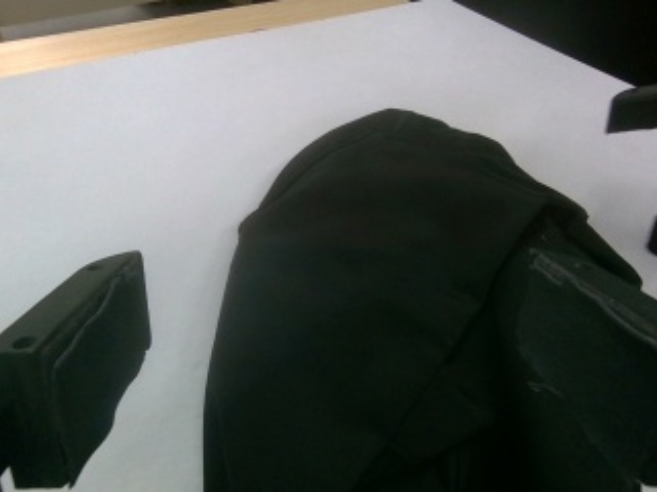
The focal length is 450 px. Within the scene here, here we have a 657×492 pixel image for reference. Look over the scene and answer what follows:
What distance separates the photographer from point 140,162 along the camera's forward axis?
10.09 inches

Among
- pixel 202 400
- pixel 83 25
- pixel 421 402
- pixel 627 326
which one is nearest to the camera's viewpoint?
pixel 627 326

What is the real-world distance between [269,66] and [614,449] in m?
0.355

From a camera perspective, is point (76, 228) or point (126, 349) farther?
point (76, 228)

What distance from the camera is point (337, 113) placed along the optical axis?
0.334 m

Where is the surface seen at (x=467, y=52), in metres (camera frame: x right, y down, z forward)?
(0.136, -0.192, 0.454)

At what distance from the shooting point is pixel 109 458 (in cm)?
15.1

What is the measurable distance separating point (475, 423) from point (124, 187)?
0.679 feet

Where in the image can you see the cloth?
[387,236]

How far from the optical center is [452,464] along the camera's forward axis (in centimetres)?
13.9

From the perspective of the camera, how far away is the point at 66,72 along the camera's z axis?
1.006 ft

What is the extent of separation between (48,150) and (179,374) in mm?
167

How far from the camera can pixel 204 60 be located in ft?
1.156

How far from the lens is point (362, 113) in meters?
0.340

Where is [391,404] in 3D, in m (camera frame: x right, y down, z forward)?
(0.019, 0.049, 0.140)

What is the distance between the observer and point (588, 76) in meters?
0.460

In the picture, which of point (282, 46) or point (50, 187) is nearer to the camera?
point (50, 187)

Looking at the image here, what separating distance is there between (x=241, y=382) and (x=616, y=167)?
33.6 centimetres
